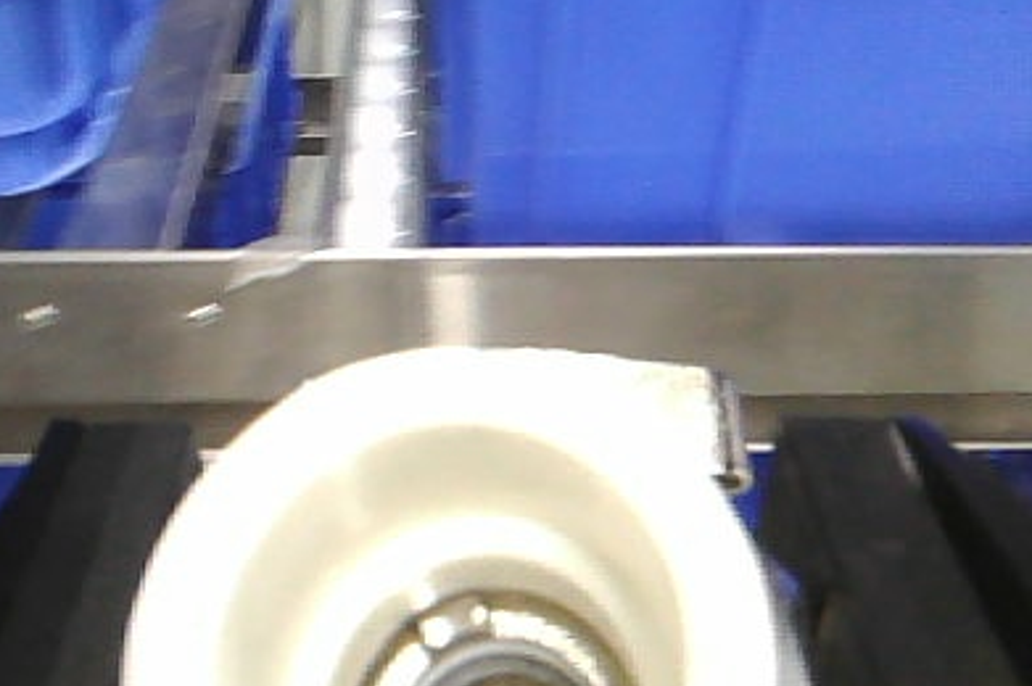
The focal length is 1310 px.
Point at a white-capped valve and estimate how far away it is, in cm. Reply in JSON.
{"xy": [428, 584], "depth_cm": 11.0}
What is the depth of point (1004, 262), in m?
0.480
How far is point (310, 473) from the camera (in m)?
0.106
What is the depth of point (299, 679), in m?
0.099
